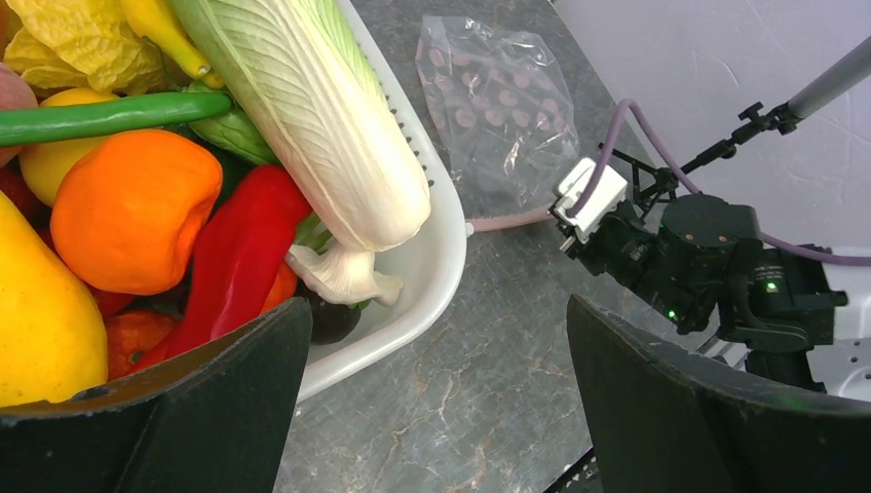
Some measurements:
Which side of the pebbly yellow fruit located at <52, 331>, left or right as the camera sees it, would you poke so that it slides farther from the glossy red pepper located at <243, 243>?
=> right
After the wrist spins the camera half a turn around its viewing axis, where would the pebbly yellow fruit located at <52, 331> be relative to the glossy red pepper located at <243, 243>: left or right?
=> right
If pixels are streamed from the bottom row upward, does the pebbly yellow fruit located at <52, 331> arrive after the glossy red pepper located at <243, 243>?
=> no
